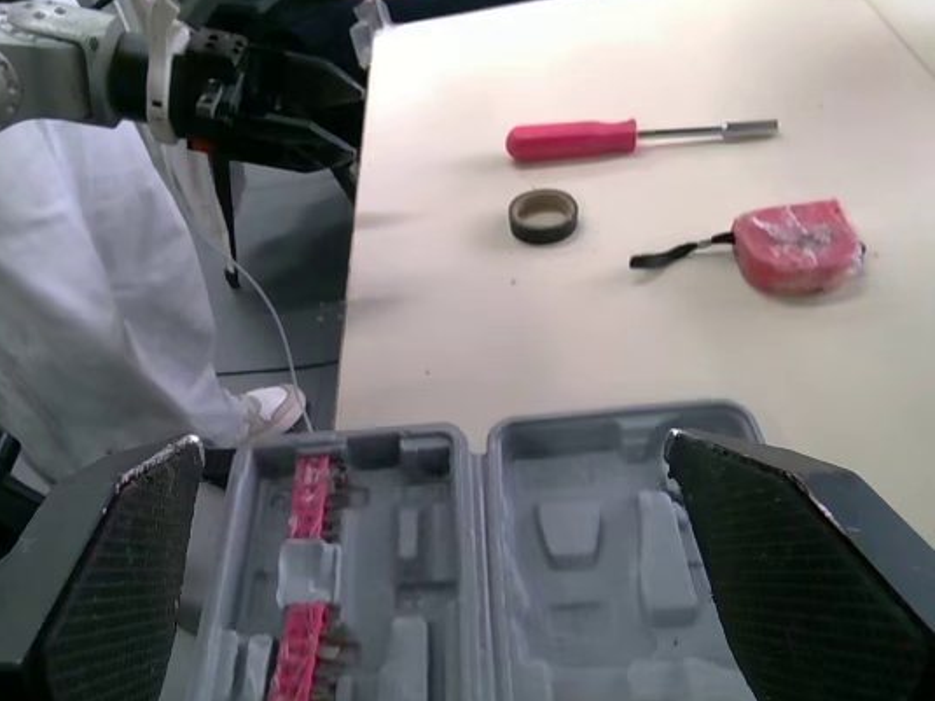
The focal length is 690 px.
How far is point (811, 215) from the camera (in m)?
0.373
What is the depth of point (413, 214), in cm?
48.2
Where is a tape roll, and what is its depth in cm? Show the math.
Position in the image: (544, 214)
Edge pixels: (509, 216), (577, 216)
Apparent span = 577 - 509 = 68 px
Real span ≈ 4.3 cm
Distance = focal length × real span / apparent span = 690 × 4.3 / 68 = 43.6 cm
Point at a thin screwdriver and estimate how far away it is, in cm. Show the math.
Position in the image: (568, 140)
Edge pixels: (507, 145), (779, 127)
Apparent span = √((779 - 507)² + (145 - 127)²) = 273 px
Real span ≈ 17.6 cm
Distance = focal length × real span / apparent span = 690 × 17.6 / 273 = 44.5 cm
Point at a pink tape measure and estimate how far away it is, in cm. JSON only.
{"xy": [797, 250], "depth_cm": 36.0}
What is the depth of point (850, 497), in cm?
7.0
